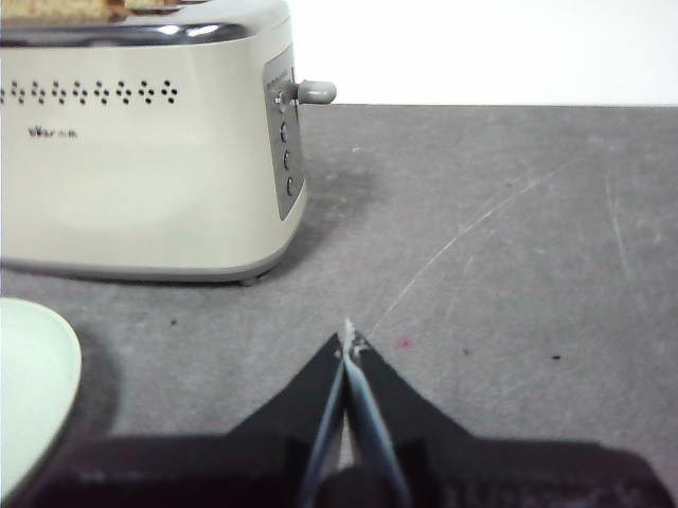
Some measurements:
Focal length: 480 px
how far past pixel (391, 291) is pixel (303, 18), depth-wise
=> 34.3 centimeters
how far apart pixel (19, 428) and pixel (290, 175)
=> 22.9 centimeters
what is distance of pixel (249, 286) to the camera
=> 35.9 centimeters
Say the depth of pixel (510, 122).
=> 65.0 centimeters
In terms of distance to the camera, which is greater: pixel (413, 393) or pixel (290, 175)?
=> Pixel (290, 175)
